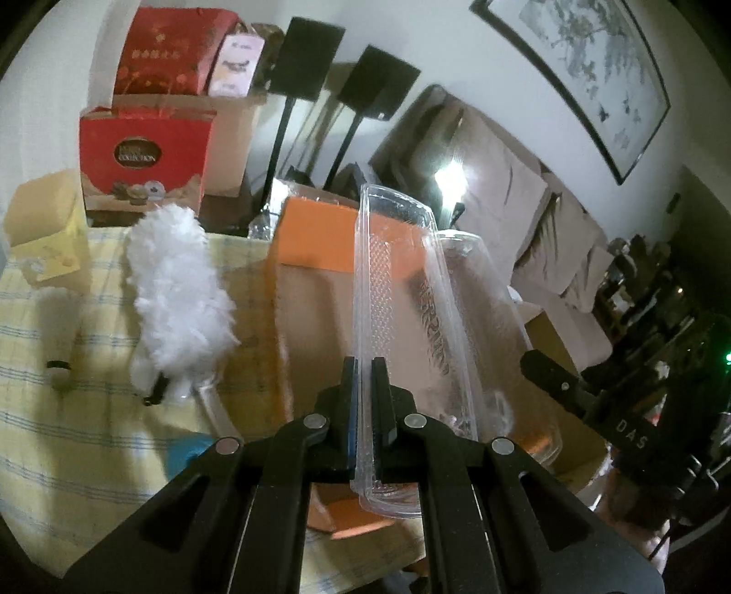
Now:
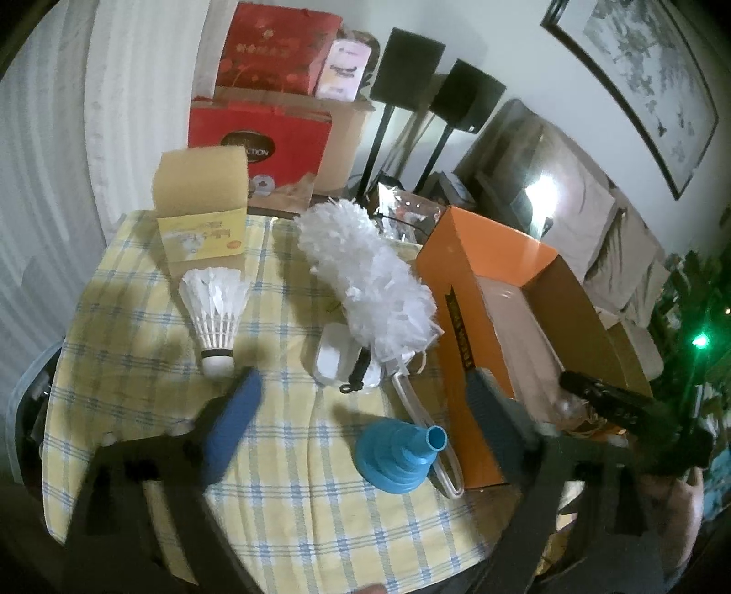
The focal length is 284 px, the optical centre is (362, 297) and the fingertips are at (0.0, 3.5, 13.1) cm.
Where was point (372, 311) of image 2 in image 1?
[155, 322]
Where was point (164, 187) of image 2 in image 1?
[13, 218]
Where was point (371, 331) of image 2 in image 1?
[152, 344]
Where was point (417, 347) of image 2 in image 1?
[201, 359]
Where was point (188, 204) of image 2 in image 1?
[32, 231]
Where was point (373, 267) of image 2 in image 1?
[165, 275]
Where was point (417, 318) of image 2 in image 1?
[203, 328]
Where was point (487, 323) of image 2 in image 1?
[288, 329]
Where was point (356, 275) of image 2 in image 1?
[151, 284]
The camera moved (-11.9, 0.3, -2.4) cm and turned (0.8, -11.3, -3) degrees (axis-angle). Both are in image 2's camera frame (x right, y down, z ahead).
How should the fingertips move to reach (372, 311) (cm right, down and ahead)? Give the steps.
In image 1: (155, 322)
Lens distortion: too large to triangulate
Depth: about 20.7 cm
Right of the camera = (x - centre x) * depth / focal length = (372 - 362) * 20.7 / 284 = 0.7 cm
Down from the camera = (y - centre y) * depth / focal length = (311 - 297) * 20.7 / 284 = 1.0 cm
Offset = (right, down, depth) - fingertips = (0.7, 1.0, 20.7) - (0.0, 3.5, 13.1) = (0.7, -2.5, 7.6) cm
Between the fingers? no
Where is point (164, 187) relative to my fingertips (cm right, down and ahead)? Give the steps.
In image 1: (13, 218)
Lens distortion: too large to triangulate
Depth: about 15.6 cm
Right of the camera: about -14.2 cm
Down from the camera: about -7.9 cm
Offset = (right, down, depth) - fingertips = (-14.2, -7.9, 15.6) - (0.0, 3.5, 13.1) = (-14.2, -11.4, 2.5) cm
Between the fingers? no
